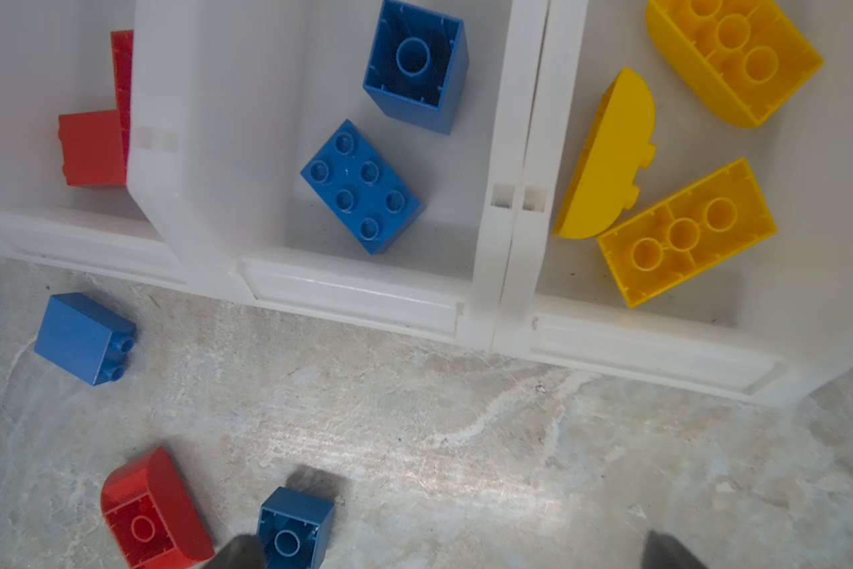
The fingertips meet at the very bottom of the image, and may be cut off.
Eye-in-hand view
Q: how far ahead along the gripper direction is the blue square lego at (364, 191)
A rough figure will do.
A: It's 14 cm.
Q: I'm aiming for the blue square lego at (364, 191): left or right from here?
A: The answer is left.
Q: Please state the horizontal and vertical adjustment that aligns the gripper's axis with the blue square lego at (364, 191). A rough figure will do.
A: You'd move 5 cm to the left and 4 cm up.
